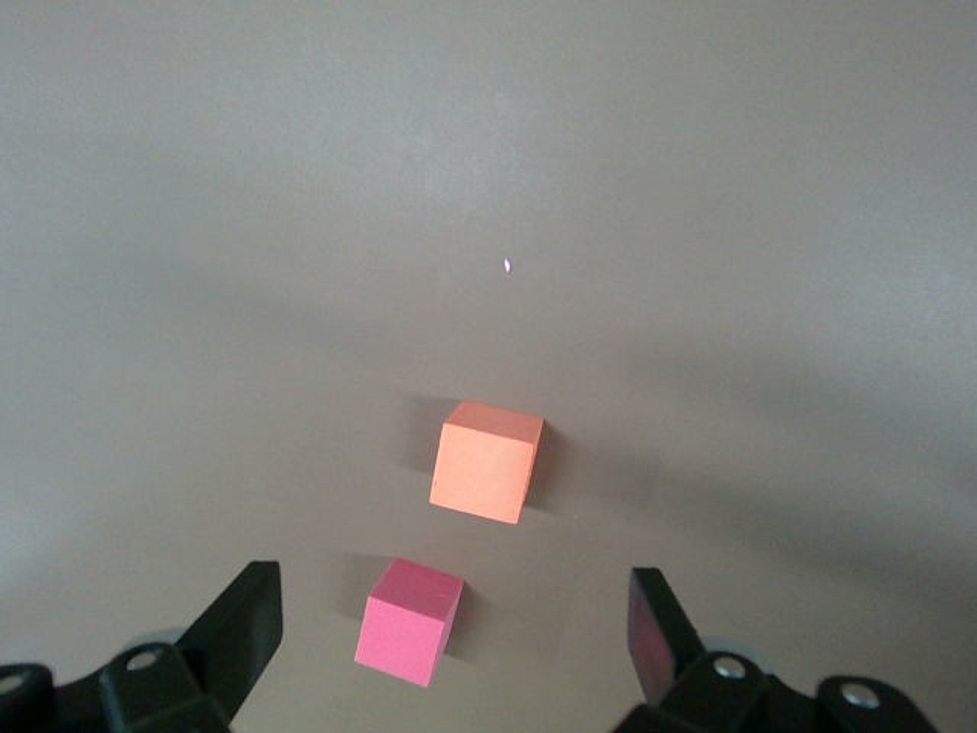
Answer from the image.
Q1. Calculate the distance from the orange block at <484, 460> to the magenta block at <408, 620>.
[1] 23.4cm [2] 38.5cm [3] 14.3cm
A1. [3] 14.3cm

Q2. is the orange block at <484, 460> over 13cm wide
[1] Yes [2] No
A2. [2] No

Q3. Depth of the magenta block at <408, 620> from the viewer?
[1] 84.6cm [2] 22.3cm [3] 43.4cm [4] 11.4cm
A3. [3] 43.4cm

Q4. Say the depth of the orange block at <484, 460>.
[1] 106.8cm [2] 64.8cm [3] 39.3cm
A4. [3] 39.3cm

